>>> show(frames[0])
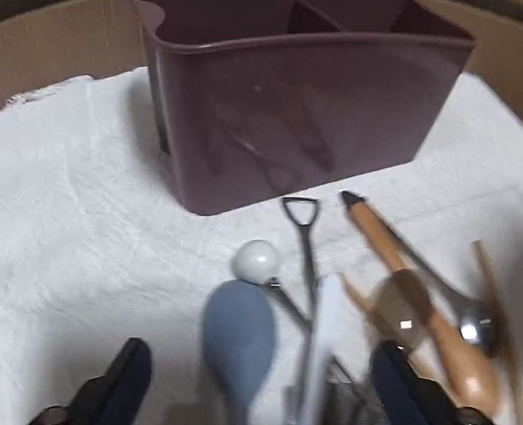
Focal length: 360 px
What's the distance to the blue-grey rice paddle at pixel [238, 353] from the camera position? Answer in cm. approx. 14.4cm
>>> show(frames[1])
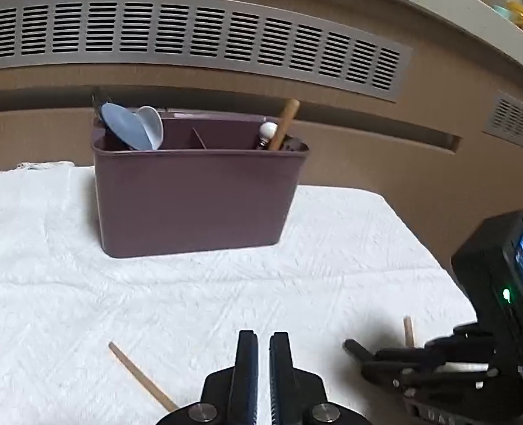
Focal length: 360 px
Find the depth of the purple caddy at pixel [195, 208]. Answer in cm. approx. 30.2cm
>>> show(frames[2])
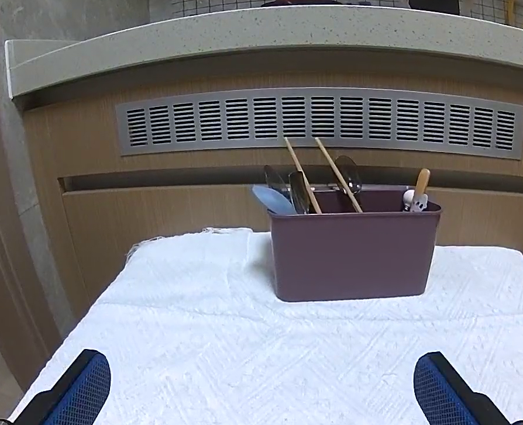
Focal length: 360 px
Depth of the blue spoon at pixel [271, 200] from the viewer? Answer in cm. approx. 37.1cm
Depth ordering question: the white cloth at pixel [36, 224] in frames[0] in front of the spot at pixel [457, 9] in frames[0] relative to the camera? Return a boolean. true
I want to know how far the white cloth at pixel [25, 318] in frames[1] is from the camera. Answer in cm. approx. 22.0cm
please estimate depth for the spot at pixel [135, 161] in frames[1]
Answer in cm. approx. 25.7cm
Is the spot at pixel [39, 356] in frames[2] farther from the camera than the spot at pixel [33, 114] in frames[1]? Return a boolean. true
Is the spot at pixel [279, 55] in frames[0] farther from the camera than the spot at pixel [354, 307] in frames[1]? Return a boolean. false
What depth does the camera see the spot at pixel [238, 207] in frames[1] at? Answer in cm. approx. 31.8cm
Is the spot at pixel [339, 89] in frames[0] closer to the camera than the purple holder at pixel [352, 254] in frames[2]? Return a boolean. true
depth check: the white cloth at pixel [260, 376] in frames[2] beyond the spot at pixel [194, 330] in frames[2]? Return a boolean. false
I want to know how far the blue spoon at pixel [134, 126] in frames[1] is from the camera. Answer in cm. approx. 29.3cm
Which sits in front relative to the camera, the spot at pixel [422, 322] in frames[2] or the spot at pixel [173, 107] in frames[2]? the spot at pixel [422, 322] in frames[2]
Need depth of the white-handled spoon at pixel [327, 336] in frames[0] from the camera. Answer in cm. approx. 16.4cm
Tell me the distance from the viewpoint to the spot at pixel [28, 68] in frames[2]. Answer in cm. approx. 45.7cm
